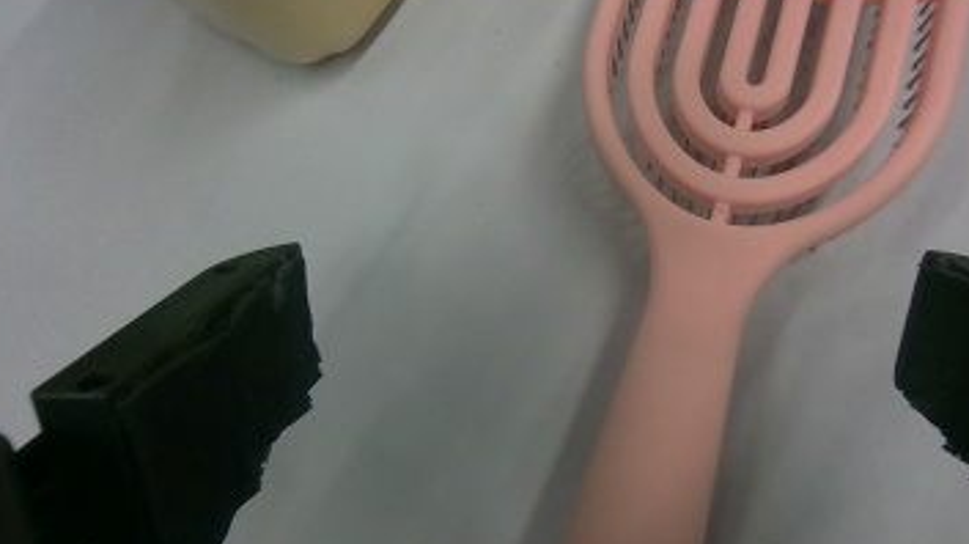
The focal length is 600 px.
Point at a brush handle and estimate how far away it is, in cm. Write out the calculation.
Location: (635, 537)
Opposite edges: (610, 411), (720, 436)
Span in the image = √((720 − 610)² + (436 − 411)²) = 113 px
Physical span ≈ 2.1 cm
Distance = focal length × physical span ÷ span in the image = 600 × 2.1 ÷ 113 = 11.2 cm
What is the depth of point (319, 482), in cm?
15.0
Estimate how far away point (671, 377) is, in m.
0.114
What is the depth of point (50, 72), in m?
0.209
